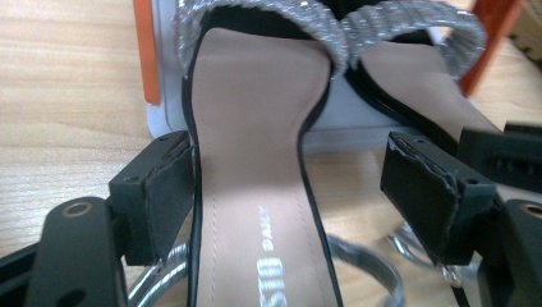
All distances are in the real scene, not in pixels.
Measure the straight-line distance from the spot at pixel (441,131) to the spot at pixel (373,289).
I get 4.0 inches.
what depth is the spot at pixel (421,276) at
Close to 6.5 inches.
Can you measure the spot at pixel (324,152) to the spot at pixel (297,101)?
I'd say 1.8 inches.
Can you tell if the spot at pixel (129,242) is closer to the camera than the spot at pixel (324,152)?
yes
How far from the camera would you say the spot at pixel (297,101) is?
It's 5.6 inches away.
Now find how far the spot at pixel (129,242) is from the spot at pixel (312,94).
Close to 4.4 inches.
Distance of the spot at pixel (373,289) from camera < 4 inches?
no
